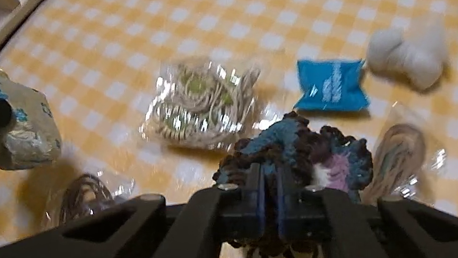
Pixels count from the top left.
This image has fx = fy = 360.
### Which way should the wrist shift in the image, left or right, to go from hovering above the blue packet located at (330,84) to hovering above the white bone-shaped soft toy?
right

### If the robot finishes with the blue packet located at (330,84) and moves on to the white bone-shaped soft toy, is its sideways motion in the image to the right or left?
right

